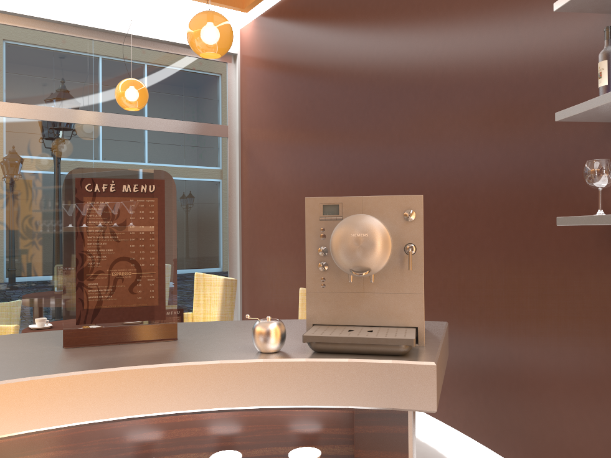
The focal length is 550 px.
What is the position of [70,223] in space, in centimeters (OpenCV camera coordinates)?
(-54, -1, 127)

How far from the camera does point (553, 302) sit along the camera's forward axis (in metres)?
2.66

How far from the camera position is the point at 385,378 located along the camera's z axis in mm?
1110

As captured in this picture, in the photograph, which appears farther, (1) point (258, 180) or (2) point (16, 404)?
(1) point (258, 180)

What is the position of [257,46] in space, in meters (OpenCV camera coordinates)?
(-0.54, -2.06, 6.24)

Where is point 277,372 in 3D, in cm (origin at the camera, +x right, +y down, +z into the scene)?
(-6, 29, 113)

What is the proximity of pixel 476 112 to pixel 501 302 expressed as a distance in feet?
3.67

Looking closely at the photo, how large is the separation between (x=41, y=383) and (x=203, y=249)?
5.47 metres

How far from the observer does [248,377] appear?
1.12m

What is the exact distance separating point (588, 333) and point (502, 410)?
2.81ft

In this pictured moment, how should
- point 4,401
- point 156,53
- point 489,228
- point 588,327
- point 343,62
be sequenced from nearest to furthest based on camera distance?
point 4,401 < point 588,327 < point 489,228 < point 343,62 < point 156,53

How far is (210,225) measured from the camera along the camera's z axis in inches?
255

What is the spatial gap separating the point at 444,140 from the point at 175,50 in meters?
3.85

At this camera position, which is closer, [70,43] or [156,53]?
[70,43]

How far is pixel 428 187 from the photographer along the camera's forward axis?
3.76 m

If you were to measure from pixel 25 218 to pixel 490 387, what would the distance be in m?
4.53

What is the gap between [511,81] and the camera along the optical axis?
297 centimetres

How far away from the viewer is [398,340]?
1124mm

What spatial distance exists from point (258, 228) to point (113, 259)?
194 inches

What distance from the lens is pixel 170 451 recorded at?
127cm

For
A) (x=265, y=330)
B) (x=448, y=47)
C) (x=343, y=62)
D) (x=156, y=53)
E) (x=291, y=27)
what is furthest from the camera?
(x=156, y=53)

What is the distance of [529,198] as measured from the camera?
2.83 m

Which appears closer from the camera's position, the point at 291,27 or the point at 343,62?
the point at 343,62
